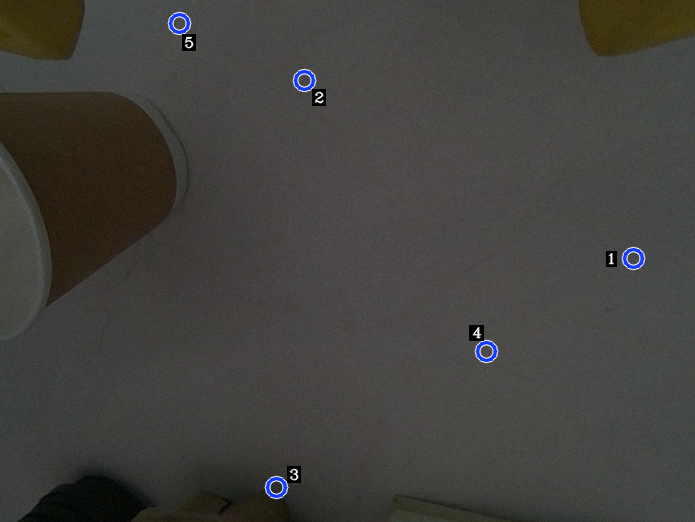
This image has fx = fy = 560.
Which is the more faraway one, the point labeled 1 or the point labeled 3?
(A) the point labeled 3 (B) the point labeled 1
A
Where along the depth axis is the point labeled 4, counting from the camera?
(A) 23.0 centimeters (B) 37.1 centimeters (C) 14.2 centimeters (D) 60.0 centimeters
A
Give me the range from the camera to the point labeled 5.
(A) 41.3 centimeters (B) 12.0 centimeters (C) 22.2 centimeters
C
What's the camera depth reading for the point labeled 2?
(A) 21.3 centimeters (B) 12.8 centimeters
A
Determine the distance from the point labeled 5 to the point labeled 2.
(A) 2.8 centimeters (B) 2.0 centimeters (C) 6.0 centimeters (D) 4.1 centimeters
C
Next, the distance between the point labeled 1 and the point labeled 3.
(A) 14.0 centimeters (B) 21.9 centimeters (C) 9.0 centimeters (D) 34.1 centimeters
B
